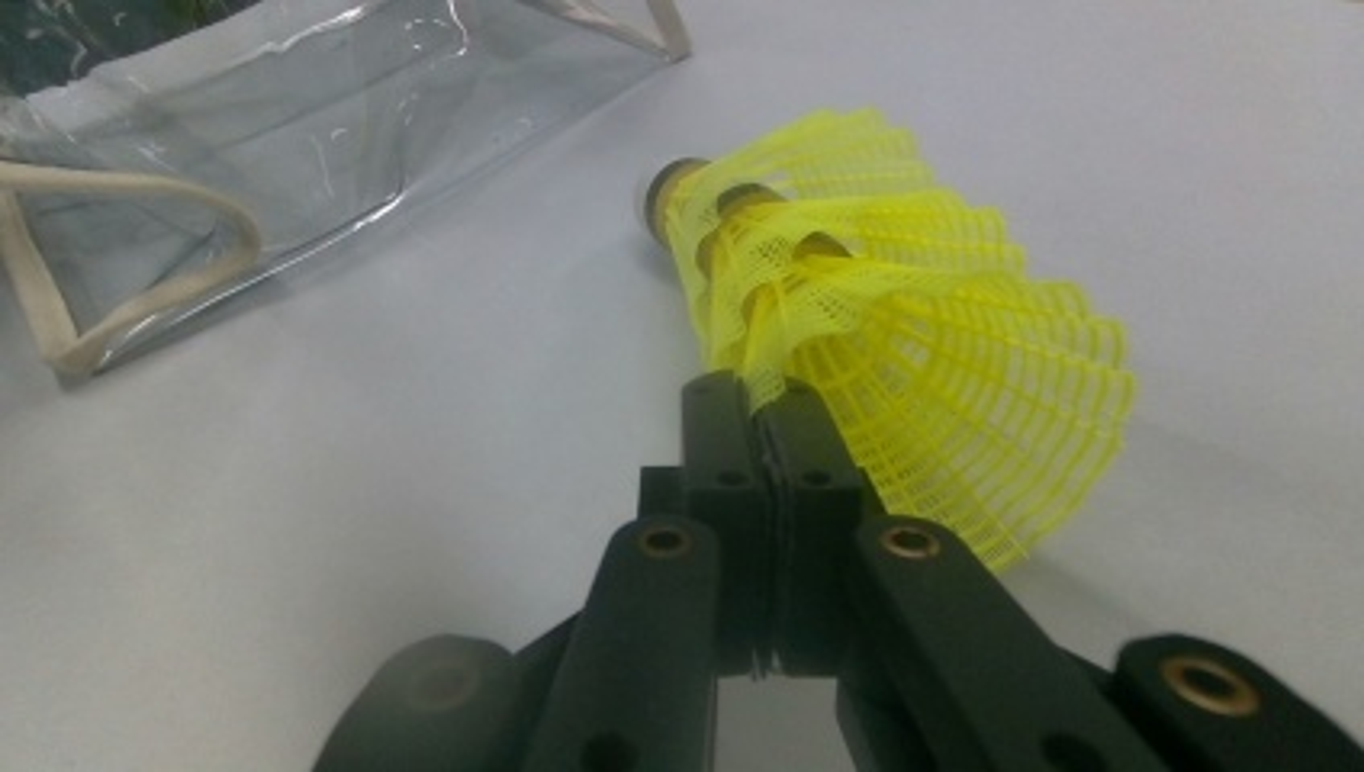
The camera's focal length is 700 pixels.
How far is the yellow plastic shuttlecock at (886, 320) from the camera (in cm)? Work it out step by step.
Physical span ≈ 10.9 cm
Edge pixels: (707, 161), (1082, 495)
Span in the image = √((1082 - 707)² + (495 - 161)²) = 502 px
Depth = focal length × physical span / span in the image = 700 × 10.9 / 502 = 15.2 cm
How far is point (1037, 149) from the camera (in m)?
0.212
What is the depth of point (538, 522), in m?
0.155
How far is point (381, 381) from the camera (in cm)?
19.1
